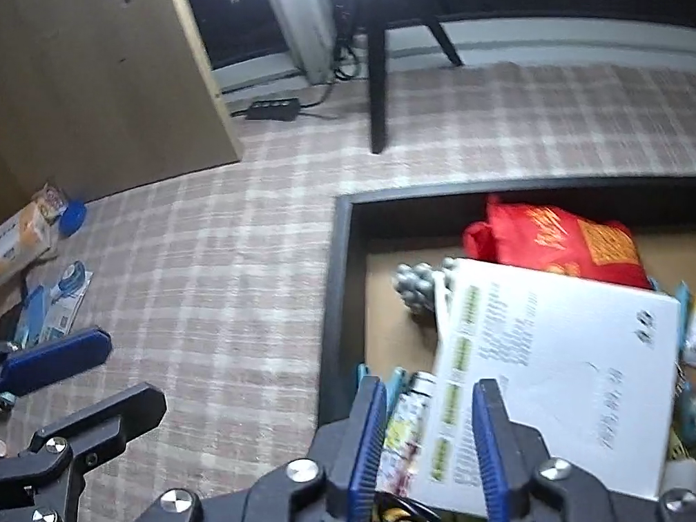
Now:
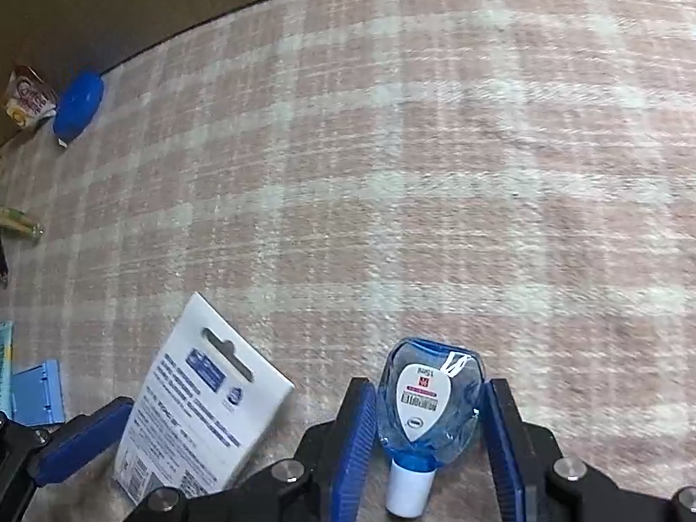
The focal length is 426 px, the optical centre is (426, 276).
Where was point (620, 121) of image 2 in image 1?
[281, 241]
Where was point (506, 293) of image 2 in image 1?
[221, 311]
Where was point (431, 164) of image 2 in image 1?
[210, 263]
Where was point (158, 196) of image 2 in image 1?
[116, 270]
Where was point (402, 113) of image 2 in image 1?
[206, 241]
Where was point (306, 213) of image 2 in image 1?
[166, 280]
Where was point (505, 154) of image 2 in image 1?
[234, 258]
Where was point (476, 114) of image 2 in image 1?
[230, 242]
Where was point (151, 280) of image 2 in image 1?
[107, 306]
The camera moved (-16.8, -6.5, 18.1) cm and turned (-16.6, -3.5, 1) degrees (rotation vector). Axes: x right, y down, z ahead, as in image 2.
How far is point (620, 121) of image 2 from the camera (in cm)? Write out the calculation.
Match in image 1: (281, 241)
Lens distortion: too large to triangulate
Estimated depth ~ 13.3 cm
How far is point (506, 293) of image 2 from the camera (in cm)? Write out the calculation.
Match in image 1: (221, 311)
Lens distortion: too large to triangulate
Estimated depth ~ 13.0 cm
